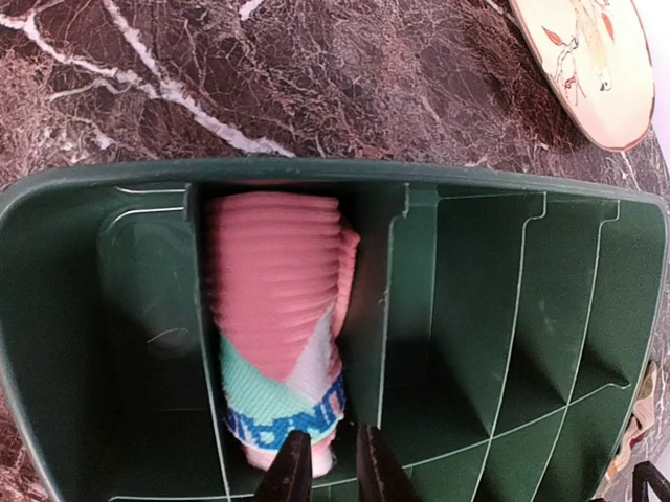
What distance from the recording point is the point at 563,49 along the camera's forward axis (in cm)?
18.9

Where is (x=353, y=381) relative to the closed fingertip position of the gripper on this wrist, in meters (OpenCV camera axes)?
(0.008, -0.003, 0.044)

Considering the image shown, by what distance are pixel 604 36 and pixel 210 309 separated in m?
0.351

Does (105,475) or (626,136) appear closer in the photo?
(105,475)

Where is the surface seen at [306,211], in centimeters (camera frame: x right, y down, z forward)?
(-0.6, -1.3, 11.2)

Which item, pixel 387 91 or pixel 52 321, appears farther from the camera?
pixel 387 91

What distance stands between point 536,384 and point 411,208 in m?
0.128

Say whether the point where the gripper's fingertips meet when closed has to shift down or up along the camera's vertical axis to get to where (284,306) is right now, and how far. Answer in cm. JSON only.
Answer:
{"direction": "up", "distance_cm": 3.7}

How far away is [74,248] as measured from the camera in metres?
0.121

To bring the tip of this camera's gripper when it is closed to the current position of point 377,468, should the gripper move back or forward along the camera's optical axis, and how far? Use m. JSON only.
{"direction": "back", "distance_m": 0.024}

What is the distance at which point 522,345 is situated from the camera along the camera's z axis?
7.60 inches

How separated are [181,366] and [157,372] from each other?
14 mm

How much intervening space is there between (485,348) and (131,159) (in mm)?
185

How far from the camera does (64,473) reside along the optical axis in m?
0.085

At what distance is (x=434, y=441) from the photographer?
143mm

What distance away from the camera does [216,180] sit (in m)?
0.082

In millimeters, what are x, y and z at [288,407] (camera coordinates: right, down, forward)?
(-13, 52, 111)

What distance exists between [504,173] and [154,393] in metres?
0.184

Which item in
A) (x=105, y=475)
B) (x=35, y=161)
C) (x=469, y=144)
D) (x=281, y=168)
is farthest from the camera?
(x=469, y=144)

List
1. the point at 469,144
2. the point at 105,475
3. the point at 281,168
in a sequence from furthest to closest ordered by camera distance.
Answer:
the point at 469,144
the point at 105,475
the point at 281,168

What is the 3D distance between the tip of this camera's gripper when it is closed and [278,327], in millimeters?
39

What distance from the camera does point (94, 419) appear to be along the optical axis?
0.394ft

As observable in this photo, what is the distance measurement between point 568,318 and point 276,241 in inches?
6.27

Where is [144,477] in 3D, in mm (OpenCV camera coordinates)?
(-74, 92, 114)

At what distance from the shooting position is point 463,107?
186 millimetres

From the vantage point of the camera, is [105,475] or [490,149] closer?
[105,475]

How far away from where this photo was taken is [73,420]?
0.102 meters
